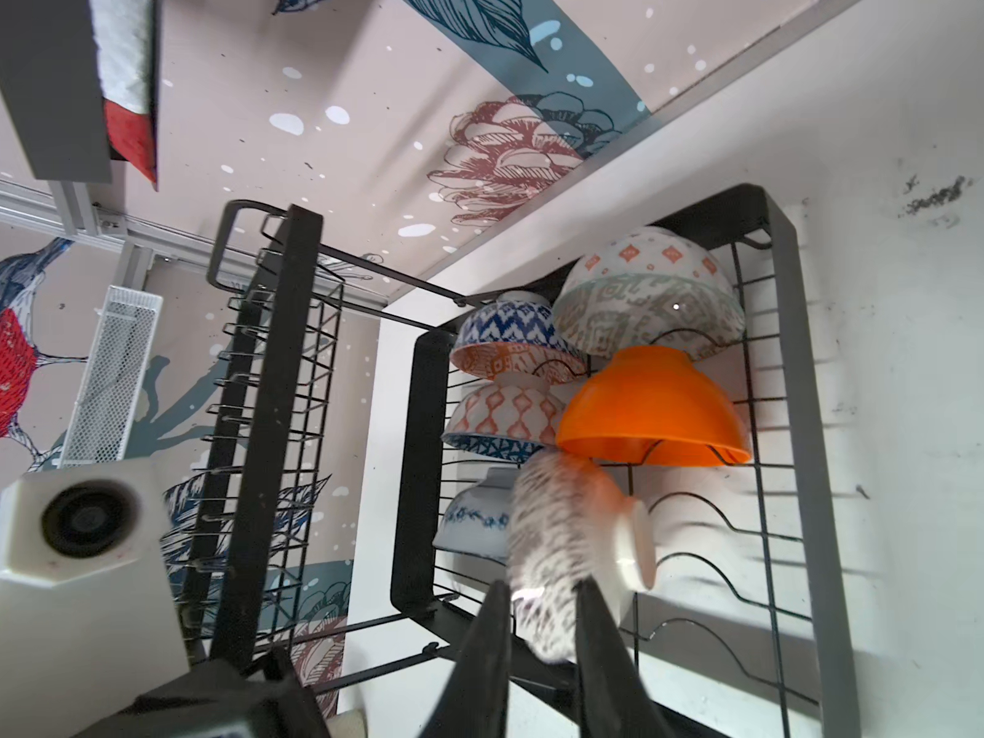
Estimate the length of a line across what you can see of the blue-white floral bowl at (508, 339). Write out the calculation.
Actual size ≈ 5.9 cm
Edges: (517, 371), (524, 292)
Apparent size = √((524 − 517)² + (371 − 292)²) = 79 px
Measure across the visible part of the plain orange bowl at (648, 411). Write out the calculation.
Actual size ≈ 8.6 cm
Edges: (571, 400), (734, 410)
Apparent size = √((734 − 571)² + (410 − 400)²) = 163 px
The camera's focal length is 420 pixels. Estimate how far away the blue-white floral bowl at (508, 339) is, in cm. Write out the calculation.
Distance = focal length × actual size ÷ apparent size = 420 × 5.9 ÷ 79 = 31.4 cm
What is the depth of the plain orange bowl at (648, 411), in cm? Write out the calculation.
Distance = focal length × actual size ÷ apparent size = 420 × 8.6 ÷ 163 = 22.2 cm
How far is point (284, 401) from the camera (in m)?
0.220
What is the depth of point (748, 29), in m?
0.330
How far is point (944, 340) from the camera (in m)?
0.209
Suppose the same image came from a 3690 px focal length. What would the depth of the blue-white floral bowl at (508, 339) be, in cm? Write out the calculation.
Distance = focal length × actual size ÷ apparent size = 3690 × 5.9 ÷ 79 = 275.6 cm
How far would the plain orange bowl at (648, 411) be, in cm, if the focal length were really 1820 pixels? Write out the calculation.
Distance = focal length × actual size ÷ apparent size = 1820 × 8.6 ÷ 163 = 96.0 cm
